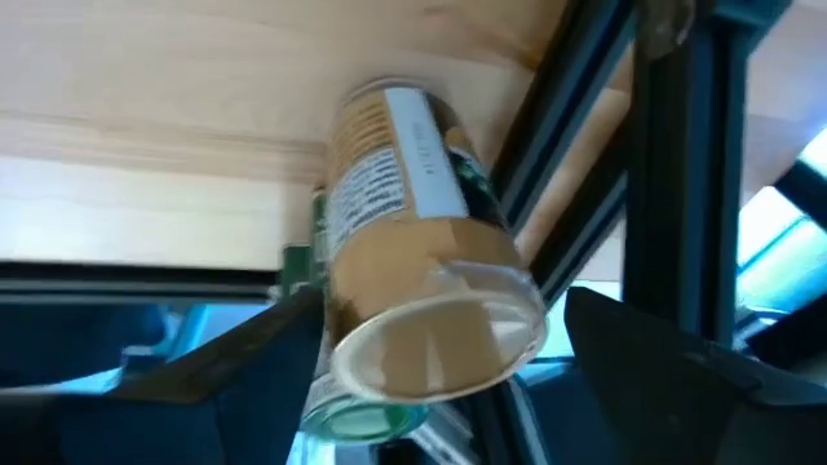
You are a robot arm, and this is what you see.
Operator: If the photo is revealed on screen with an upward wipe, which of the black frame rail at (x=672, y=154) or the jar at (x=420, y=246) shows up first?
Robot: The jar.
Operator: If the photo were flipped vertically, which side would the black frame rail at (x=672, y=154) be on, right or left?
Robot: Right.
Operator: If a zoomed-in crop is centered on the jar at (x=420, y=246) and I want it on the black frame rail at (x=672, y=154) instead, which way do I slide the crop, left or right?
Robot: Right.
